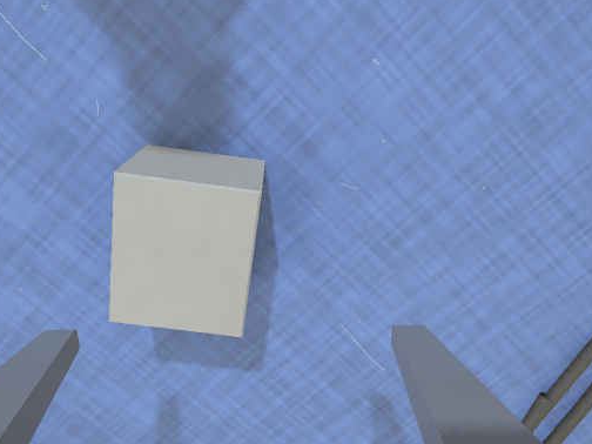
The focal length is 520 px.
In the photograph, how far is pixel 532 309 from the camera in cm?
20.0

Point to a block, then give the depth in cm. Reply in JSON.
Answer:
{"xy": [183, 240], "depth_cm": 14.4}

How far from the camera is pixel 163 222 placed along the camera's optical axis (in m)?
0.14

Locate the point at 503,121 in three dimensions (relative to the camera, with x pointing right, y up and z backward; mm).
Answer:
(69, 34, -176)

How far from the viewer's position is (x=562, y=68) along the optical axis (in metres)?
0.17

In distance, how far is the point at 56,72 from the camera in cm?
16.5

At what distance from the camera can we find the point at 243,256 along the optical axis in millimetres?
147

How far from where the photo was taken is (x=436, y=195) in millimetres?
183

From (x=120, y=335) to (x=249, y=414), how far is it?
0.06 metres

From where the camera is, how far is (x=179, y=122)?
0.563 feet

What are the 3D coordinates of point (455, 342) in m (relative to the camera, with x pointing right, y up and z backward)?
(0.062, -0.047, -0.204)

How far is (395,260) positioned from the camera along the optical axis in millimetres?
191
